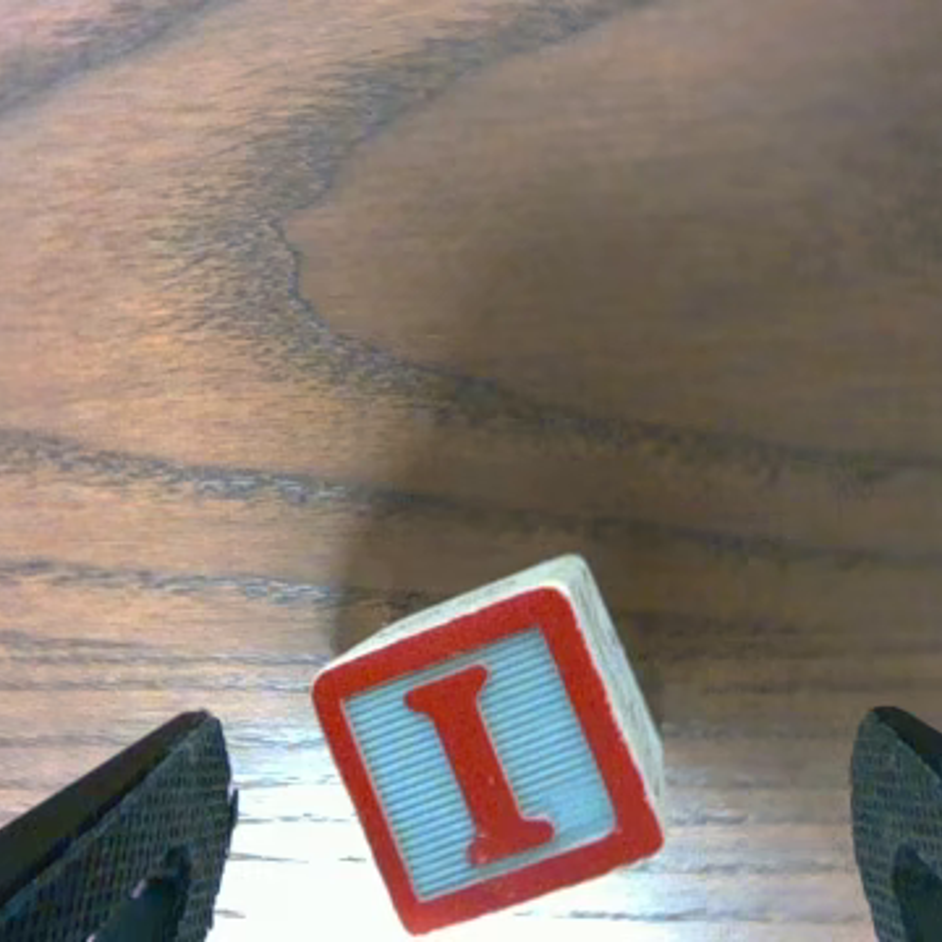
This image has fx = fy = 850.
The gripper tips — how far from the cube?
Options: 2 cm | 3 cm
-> 2 cm
